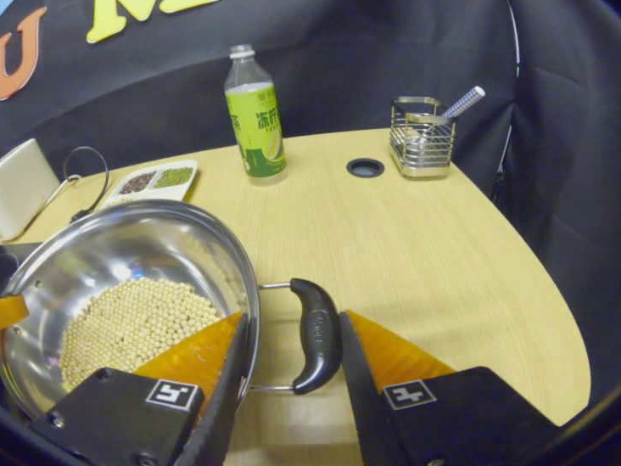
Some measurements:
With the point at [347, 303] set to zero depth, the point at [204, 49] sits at 211 millimetres.
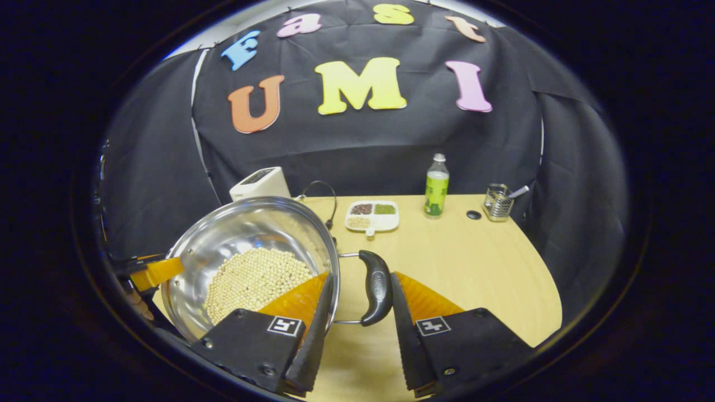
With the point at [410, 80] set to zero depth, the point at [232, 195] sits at -91 millimetres.
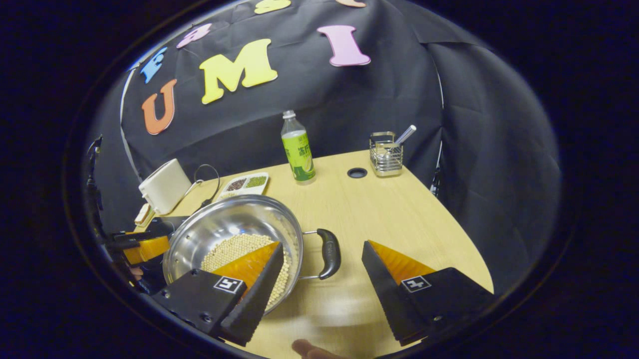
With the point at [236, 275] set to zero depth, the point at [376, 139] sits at 336 millimetres.
